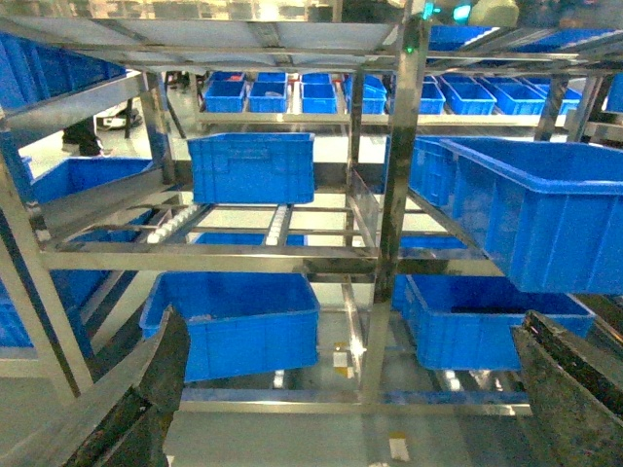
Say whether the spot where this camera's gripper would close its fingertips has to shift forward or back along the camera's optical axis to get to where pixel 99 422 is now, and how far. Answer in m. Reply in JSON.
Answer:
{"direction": "back", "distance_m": 0.031}

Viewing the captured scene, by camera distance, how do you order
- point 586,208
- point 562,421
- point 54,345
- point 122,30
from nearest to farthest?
point 562,421 → point 586,208 → point 122,30 → point 54,345

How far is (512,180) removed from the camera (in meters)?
0.59

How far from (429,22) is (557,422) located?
587 mm

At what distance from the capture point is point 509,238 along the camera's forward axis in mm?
616

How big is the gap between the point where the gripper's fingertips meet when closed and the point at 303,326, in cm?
90.4

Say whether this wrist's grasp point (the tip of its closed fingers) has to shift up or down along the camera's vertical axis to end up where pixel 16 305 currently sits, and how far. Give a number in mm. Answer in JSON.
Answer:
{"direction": "down", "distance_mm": 104}

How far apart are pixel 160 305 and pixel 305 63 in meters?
0.74

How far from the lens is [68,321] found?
79.3 centimetres

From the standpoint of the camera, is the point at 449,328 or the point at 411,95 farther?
the point at 449,328

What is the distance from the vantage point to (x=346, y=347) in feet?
4.75

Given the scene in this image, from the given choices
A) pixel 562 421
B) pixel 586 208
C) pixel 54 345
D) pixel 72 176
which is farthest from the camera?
pixel 72 176

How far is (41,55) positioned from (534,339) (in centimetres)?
103.3

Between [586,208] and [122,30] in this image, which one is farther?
[122,30]

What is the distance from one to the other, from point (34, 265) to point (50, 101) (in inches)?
13.55

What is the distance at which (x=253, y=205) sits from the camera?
1118mm

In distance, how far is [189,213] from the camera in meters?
0.96

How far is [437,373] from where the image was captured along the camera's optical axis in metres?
1.08

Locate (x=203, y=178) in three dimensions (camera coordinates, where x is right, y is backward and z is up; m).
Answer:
(-0.290, -0.996, 0.161)

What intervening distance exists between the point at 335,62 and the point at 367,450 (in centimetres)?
107.5

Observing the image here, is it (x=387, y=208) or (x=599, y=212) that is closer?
(x=599, y=212)

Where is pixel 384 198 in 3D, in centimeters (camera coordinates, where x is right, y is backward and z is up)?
(11.3, -68.1, 7.4)

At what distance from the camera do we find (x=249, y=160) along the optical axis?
3.218ft

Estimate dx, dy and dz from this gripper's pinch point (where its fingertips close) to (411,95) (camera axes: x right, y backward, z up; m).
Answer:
(0.130, -0.488, 0.242)

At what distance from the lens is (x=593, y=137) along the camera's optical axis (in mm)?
1243

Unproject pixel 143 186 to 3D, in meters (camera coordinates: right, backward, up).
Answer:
(-0.543, -1.220, 0.173)

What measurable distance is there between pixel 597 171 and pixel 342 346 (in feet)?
3.12
